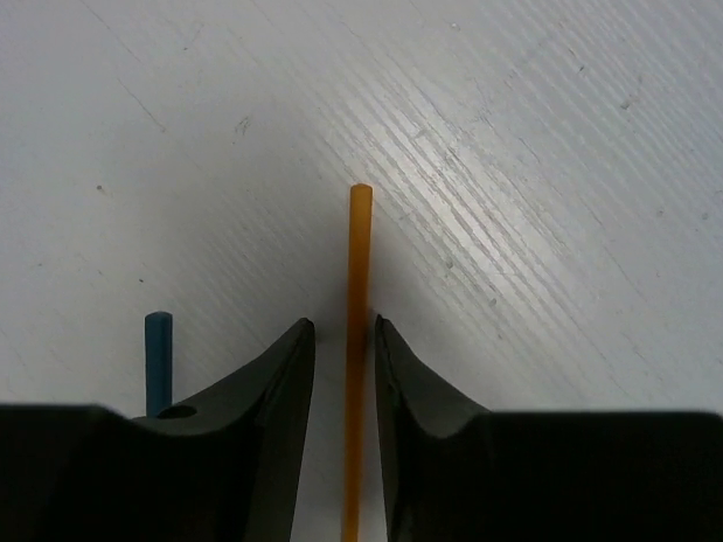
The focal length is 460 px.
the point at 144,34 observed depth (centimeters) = 14
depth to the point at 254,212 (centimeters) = 15
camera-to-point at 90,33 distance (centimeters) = 14
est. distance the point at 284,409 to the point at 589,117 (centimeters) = 13
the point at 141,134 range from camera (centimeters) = 15
